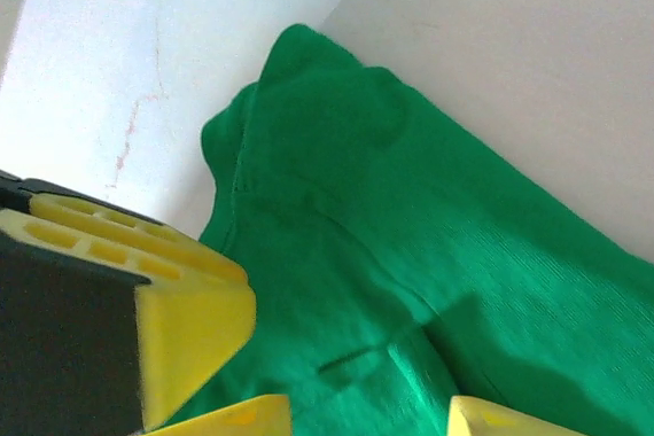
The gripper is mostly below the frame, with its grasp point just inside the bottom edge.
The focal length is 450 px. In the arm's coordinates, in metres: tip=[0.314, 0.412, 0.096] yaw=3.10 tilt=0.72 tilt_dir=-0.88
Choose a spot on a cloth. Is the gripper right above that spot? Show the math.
Cloth: pixel (420, 278)
Where the gripper would land: (460, 369)
Gap right in the image ≈ -0.014 m
Gap up in the image ≈ 0.029 m
Image right, in the arm's axes = (cos(yaw), sin(yaw)) = (cos(3.10), sin(3.10)) = (-0.999, 0.042)
Image up, in the arm's axes = (-sin(yaw), cos(yaw)) = (-0.042, -0.999)
Move = gap right * image right + gap up * image up = -0.014 * (-0.999, 0.042) + 0.029 * (-0.042, -0.999) = (0.013, -0.030) m
Goal = tip + move = (0.314, 0.412) + (0.013, -0.030) = (0.327, 0.382) m
Distance to move = sqrt(0.013^2 + (-0.030)^2) = 0.033 m
Lined up (within 0.02 m)? 0.033 >= 0.02, so no
